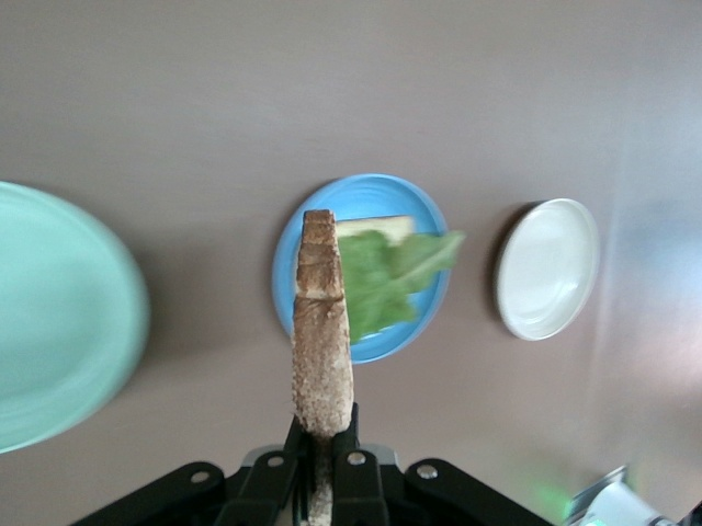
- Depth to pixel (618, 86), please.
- 24.3 in
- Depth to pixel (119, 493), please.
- 15.2 in
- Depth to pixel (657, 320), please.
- 32.6 in
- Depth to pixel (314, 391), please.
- 5.1 in
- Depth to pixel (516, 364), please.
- 25.0 in
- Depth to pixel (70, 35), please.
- 12.0 in
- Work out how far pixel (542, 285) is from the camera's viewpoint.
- 24.3 in
